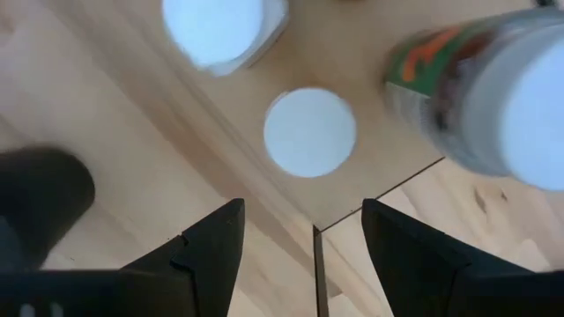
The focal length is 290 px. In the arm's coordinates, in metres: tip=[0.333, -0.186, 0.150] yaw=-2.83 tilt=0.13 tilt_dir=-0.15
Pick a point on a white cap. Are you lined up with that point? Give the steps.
White cap: pixel (310, 124)
Where the gripper would land: (309, 171)
Error right in the picture ≈ 0.000 m
Error up in the picture ≈ 0.025 m
Picture right, in the arm's axes = (cos(yaw), sin(yaw)) = (cos(-2.83), sin(-2.83)) = (-0.952, -0.307)
Picture up, in the arm's axes = (-sin(yaw), cos(yaw)) = (0.307, -0.952)
Move = error right × picture right + error up × picture up = 0.000 × (-0.952, -0.307) + 0.025 × (0.307, -0.952) = (0.008, -0.024) m
Target = tip + move = (0.333, -0.186) + (0.008, -0.024) = (0.341, -0.210) m
Length of the move = √(0.008² + (-0.024)²) = 0.025 m
Lined up (within 0.02 m)? 0.025 ≥ 0.02, so no
